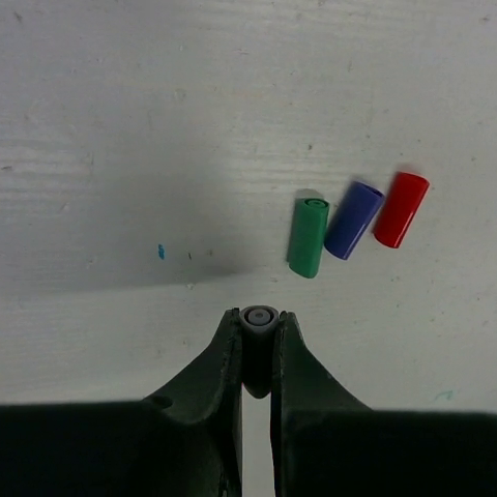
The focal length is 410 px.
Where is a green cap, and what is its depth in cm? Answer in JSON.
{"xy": [308, 236], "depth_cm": 15.6}
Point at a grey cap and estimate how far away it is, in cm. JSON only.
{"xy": [258, 317], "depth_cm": 13.5}
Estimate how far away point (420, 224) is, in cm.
18.1
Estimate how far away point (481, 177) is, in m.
0.177
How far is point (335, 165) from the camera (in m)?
0.152
